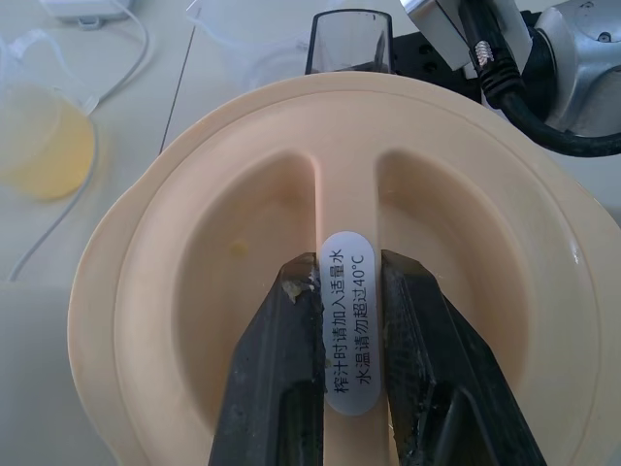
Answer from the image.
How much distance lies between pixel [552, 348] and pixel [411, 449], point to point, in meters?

0.048 m.

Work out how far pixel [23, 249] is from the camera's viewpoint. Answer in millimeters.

319 mm.

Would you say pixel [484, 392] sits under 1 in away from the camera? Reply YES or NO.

NO.

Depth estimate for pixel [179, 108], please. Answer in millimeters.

351 mm.

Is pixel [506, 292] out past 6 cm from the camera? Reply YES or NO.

YES.

